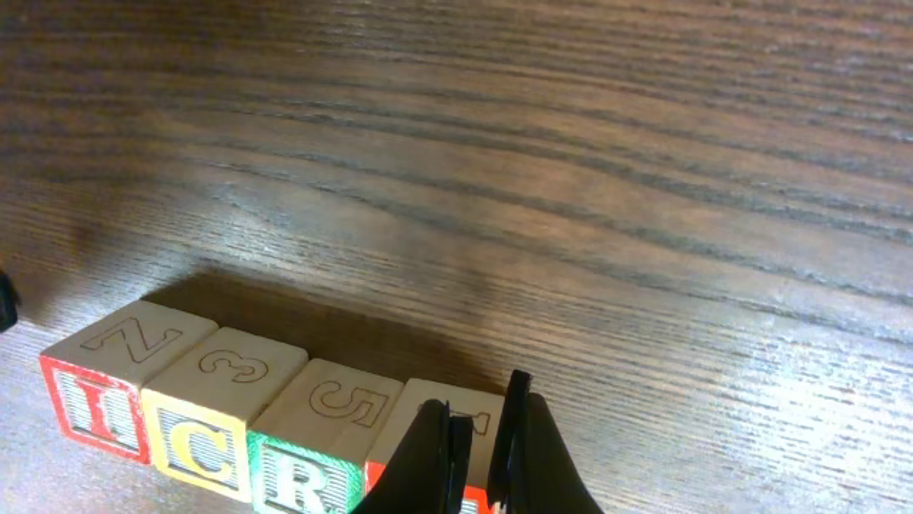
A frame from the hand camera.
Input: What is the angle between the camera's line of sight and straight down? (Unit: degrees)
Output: Around 26°
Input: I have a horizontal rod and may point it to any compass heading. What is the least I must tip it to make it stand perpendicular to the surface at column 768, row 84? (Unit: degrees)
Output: Around 90°
